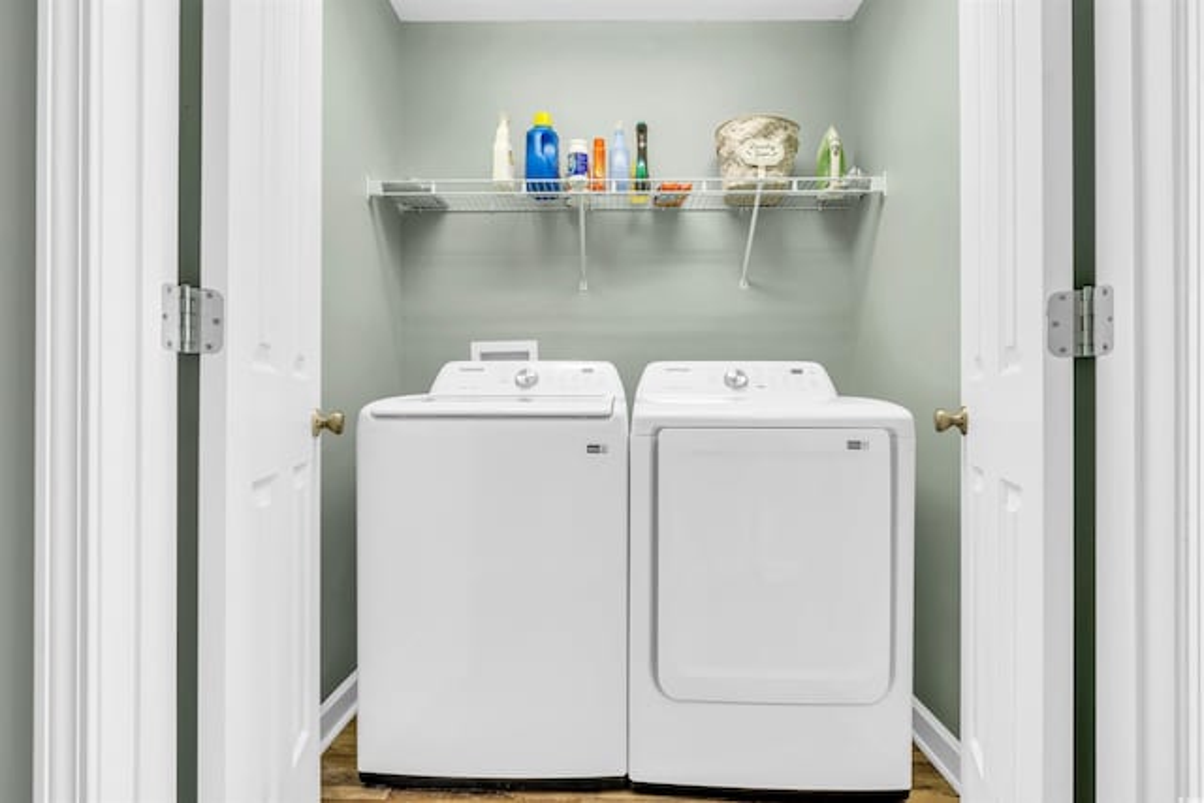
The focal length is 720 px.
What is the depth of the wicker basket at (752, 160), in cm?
223.6
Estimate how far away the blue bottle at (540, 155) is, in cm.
226.4
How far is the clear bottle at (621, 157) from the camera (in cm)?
228.1
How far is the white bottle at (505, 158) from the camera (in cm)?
227.3
